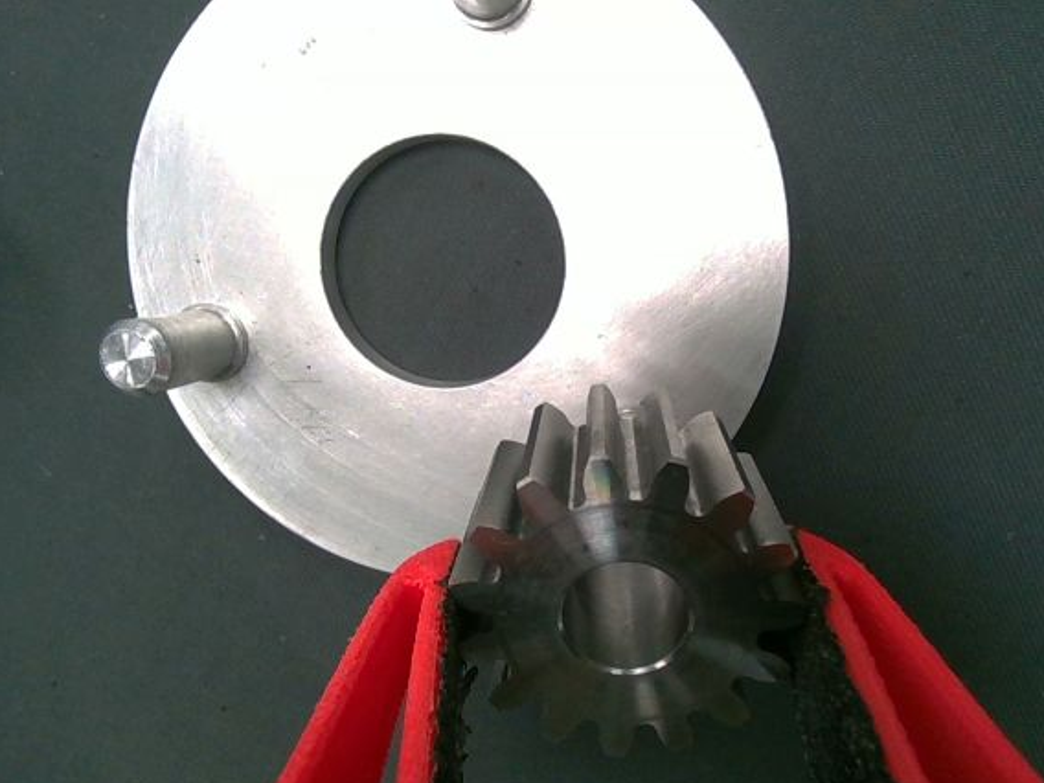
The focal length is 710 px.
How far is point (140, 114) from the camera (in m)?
0.148
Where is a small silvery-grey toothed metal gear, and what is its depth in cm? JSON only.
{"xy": [627, 556], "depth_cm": 7.9}
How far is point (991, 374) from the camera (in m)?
0.139
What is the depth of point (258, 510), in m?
0.160
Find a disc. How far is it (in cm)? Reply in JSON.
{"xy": [333, 57], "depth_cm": 13.4}
